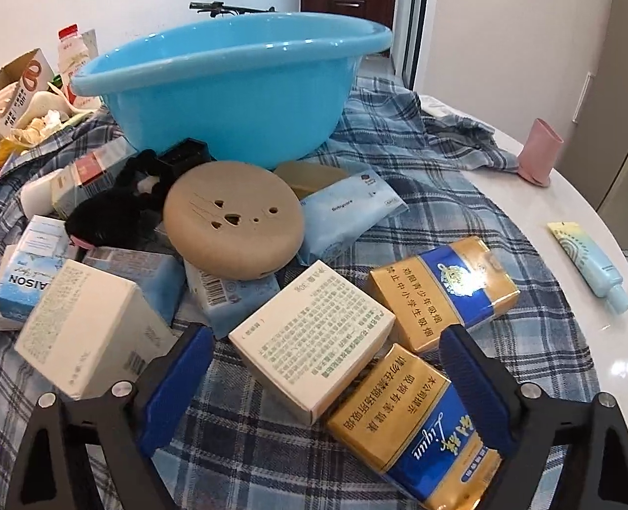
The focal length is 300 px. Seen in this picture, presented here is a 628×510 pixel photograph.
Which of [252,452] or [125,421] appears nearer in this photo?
[125,421]

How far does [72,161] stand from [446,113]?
484 millimetres

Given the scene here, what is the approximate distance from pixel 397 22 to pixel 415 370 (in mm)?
3839

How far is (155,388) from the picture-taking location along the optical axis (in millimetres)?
69

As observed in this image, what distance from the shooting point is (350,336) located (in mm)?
109

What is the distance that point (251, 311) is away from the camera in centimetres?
15.4

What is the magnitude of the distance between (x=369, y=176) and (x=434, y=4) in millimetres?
1401

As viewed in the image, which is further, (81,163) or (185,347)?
(81,163)

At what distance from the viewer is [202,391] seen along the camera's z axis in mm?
139

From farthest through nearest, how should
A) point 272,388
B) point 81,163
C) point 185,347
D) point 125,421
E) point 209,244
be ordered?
point 81,163 → point 209,244 → point 272,388 → point 185,347 → point 125,421

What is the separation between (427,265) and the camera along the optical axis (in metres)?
0.166

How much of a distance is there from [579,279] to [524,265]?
67mm

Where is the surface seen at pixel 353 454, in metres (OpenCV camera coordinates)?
(0.017, 0.095, 0.120)

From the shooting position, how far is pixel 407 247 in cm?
20.5

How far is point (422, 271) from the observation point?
0.163 m

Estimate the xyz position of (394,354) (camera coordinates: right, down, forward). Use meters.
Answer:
(0.037, 0.046, 0.132)

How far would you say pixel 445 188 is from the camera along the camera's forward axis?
0.252m

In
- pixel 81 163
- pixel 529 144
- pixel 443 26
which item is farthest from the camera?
pixel 443 26

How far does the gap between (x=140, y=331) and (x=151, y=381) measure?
54 mm

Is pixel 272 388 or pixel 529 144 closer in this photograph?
pixel 272 388

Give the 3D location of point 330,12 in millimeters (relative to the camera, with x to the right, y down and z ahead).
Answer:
(173, -3013, 2873)

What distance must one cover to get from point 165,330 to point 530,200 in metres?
0.330

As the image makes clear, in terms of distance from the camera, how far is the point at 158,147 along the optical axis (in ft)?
0.652
